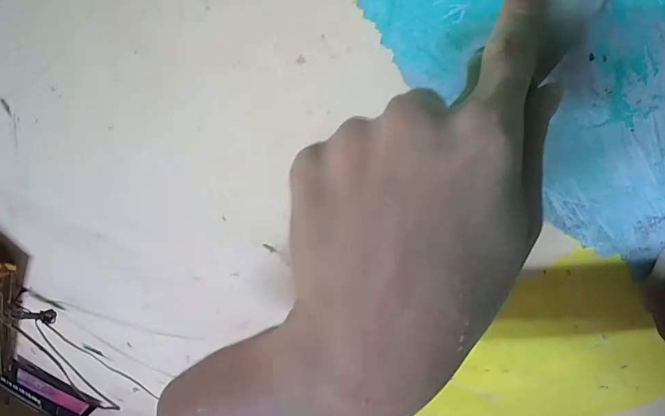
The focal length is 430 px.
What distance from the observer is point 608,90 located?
0.207 m

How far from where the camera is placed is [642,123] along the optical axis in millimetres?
216

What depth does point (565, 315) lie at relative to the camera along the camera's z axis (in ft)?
1.315

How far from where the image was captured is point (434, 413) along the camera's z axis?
2.213 ft

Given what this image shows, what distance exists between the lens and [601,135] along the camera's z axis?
0.231 metres

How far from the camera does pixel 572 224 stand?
0.972 ft

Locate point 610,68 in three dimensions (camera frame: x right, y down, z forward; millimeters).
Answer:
(157, -84, 197)

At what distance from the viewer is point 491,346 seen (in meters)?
0.462

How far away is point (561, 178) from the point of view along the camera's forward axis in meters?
0.264

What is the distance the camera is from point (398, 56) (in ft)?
0.722
